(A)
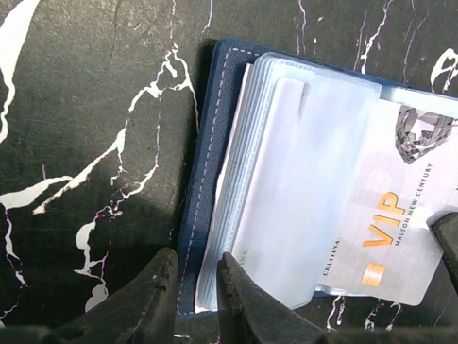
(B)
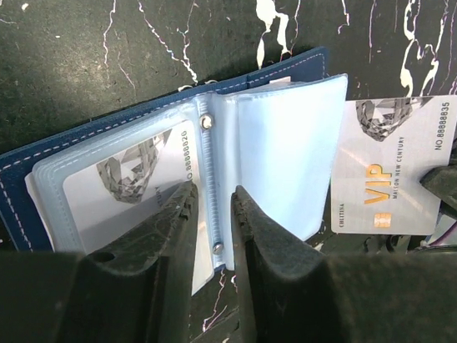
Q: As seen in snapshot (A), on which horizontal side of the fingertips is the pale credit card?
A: Right.
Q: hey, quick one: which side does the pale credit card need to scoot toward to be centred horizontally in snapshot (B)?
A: Left.
